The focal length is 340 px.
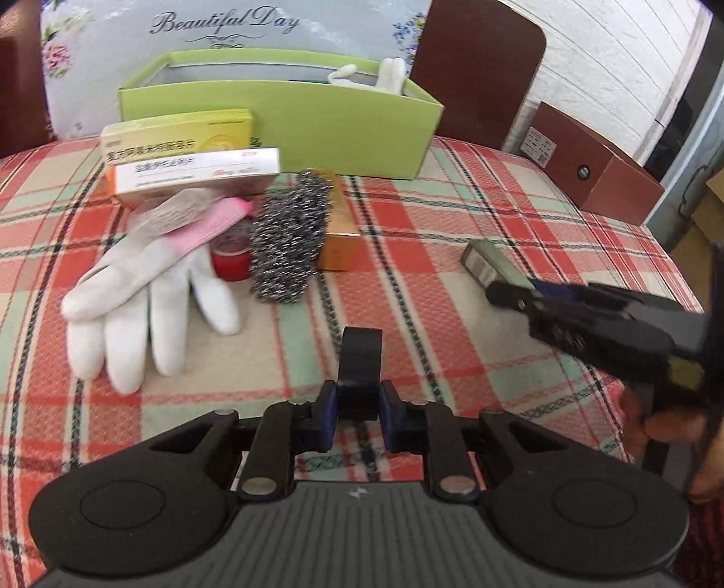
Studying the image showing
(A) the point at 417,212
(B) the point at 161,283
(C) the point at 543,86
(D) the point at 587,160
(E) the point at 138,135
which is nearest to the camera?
(B) the point at 161,283

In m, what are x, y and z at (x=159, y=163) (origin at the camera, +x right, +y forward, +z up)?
(-0.122, 0.169, 0.088)

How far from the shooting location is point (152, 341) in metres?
0.147

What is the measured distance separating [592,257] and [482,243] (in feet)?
0.741

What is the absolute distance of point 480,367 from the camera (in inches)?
8.28

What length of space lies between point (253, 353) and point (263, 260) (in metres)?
0.052

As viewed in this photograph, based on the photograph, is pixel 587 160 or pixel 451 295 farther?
pixel 587 160

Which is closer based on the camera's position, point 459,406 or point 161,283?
point 161,283

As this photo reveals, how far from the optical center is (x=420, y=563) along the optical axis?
0.132ft

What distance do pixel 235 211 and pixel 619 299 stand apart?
0.267 meters

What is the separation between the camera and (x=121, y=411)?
0.137m

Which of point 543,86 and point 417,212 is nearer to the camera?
point 417,212

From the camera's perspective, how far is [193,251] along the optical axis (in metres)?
0.181

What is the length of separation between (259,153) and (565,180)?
18.81 inches

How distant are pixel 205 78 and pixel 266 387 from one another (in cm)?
36.6

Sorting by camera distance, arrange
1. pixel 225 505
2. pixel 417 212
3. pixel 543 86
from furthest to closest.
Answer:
pixel 543 86, pixel 417 212, pixel 225 505

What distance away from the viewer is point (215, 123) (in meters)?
0.206

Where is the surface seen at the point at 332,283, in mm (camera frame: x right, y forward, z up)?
(-16, 222, 15)

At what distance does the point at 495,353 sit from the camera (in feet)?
0.724

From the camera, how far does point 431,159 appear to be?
0.377 meters

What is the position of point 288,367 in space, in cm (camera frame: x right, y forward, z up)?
(-3.8, 17.9, -3.3)

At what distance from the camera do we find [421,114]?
263 mm

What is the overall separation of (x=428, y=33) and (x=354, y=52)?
0.105 m
